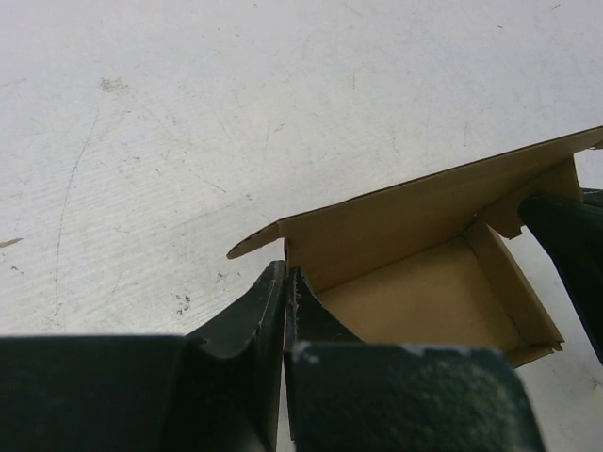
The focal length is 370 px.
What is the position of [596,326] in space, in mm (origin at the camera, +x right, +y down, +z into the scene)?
(116, 37, 143)

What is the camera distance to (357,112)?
0.288 metres

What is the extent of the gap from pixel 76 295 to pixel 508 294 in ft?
0.866

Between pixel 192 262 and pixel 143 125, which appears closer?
pixel 192 262

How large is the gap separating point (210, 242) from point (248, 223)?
27 mm

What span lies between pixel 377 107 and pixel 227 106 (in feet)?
0.382

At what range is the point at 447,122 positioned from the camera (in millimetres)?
295

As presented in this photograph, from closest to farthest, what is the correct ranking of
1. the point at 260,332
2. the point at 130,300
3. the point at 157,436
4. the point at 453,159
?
the point at 157,436 < the point at 260,332 < the point at 130,300 < the point at 453,159

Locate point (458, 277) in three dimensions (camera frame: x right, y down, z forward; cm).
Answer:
(10.5, 3.1, 24.4)

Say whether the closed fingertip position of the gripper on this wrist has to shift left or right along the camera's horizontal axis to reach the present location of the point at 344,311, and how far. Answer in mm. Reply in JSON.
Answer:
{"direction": "right", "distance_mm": 33}

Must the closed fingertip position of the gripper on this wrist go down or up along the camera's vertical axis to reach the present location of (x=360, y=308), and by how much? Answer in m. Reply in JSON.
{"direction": "down", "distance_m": 0.032}

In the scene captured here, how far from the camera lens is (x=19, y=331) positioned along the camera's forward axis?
20.2 cm

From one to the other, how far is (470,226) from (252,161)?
0.152 meters

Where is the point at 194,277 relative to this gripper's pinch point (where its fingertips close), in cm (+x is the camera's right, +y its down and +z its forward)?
(-5.9, 1.2, 7.6)

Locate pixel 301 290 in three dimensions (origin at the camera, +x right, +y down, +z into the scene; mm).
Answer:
(0, 18, 112)

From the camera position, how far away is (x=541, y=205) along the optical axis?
0.539 feet

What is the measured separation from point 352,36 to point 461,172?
9.12 inches

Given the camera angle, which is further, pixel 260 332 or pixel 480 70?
pixel 480 70

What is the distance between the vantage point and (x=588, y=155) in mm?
301

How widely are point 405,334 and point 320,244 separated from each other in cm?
11.0

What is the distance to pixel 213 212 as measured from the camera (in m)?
0.243

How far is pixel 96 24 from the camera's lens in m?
0.287

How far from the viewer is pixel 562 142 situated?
14.1 centimetres

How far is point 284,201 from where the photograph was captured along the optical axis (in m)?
0.252

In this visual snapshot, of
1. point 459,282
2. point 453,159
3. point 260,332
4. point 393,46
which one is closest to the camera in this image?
point 260,332

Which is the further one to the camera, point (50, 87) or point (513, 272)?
point (50, 87)

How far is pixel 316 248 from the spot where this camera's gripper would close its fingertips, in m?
0.018
